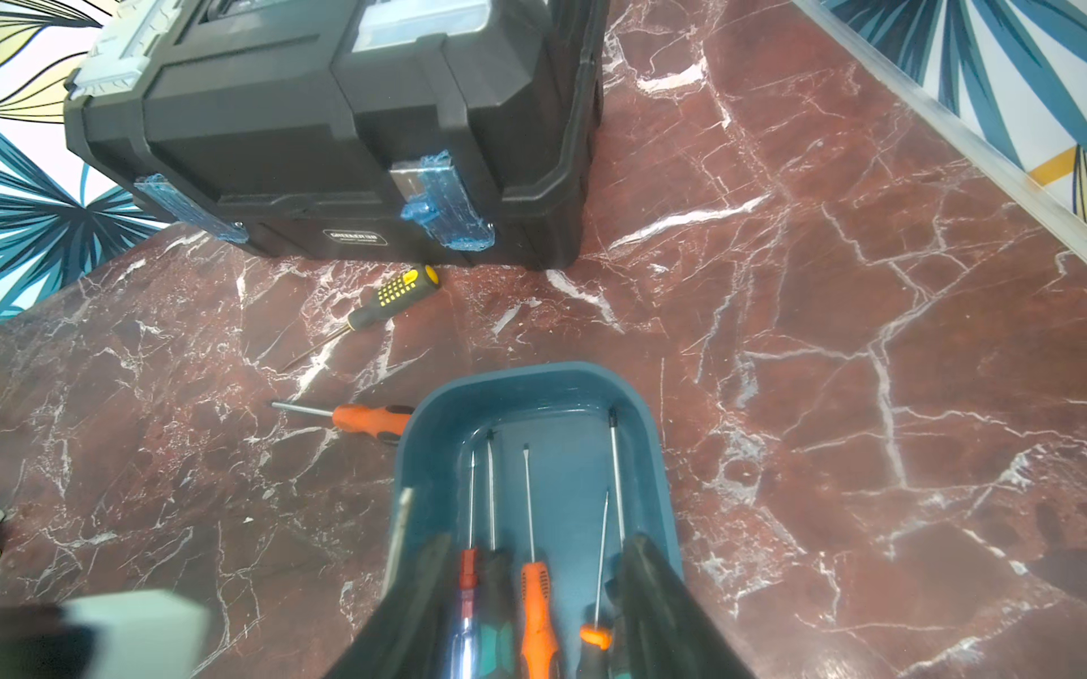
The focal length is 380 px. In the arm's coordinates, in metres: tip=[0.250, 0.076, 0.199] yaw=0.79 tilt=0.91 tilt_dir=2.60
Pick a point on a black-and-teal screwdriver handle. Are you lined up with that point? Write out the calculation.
Black-and-teal screwdriver handle: at (504, 652)
Going straight down, the gripper lands at: (613, 528)
Offset right in the picture: about -0.069 m
Offset up in the picture: about -0.064 m
Picture right, in the arm's axes = (cos(yaw), sin(yaw)) = (cos(0.79), sin(0.79)) = (0.704, 0.710)
Picture up, in the arm's axes = (-sin(yaw), cos(yaw)) = (-0.710, 0.704)
Move = offset right * picture right + offset up * picture up = -0.069 * (0.704, 0.710) + (-0.064) * (-0.710, 0.704) = (-0.003, -0.094) m
New position = tip + move = (0.250, 0.076) + (-0.003, -0.094) = (0.247, -0.018) m
Distance to move = sqrt((-0.003)^2 + (-0.094)^2) = 0.094 m
Lined up (within 0.02 m)? 0.094 >= 0.02, so no
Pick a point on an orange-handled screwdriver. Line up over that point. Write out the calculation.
Orange-handled screwdriver: at (382, 422)
Going straight down, the gripper lands at: (613, 528)
Offset right in the picture: about -0.172 m
Offset up in the picture: about 0.069 m
Picture right, in the arm's axes = (cos(yaw), sin(yaw)) = (cos(0.79), sin(0.79)) = (0.704, 0.710)
Picture up, in the arm's axes = (-sin(yaw), cos(yaw)) = (-0.710, 0.704)
Move = offset right * picture right + offset up * picture up = -0.172 * (0.704, 0.710) + 0.069 * (-0.710, 0.704) = (-0.170, -0.074) m
New position = tip + move = (0.250, 0.076) + (-0.170, -0.074) = (0.080, 0.002) m
Distance to move = sqrt((-0.170)^2 + (-0.074)^2) = 0.185 m
Lined up to begin with (within 0.02 m)? 0.185 >= 0.02, so no
